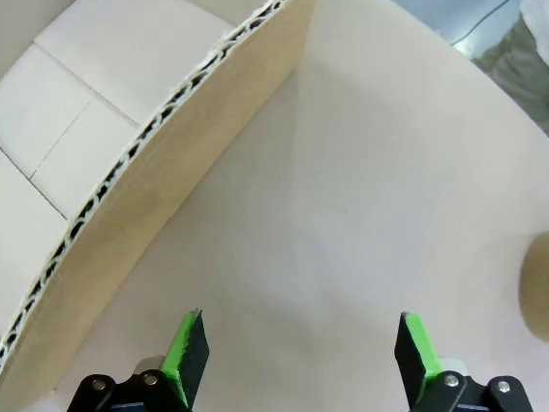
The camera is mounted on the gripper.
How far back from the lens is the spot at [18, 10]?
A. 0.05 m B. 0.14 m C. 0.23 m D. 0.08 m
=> C
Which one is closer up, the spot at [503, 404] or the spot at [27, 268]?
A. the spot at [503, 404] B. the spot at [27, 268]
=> A
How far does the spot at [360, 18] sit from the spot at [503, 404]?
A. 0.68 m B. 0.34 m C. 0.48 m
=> B
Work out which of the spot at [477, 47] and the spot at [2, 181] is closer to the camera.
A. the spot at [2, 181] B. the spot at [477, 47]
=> A
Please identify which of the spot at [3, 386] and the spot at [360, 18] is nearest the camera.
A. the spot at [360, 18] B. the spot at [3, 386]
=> B
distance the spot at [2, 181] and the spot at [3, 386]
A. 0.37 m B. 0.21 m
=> B
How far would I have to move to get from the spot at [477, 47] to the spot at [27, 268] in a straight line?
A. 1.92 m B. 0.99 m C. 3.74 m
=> A
